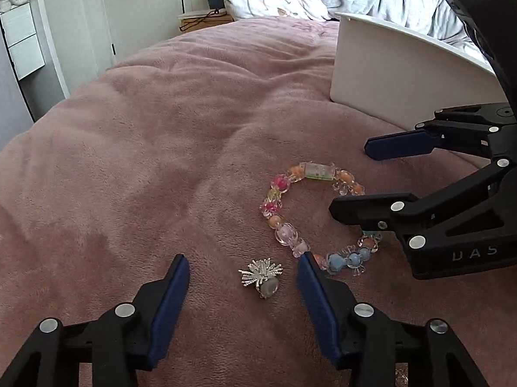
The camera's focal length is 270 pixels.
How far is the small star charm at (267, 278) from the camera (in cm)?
13.5
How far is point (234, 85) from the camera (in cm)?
24.8
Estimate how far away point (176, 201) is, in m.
0.158
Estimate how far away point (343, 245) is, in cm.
13.5
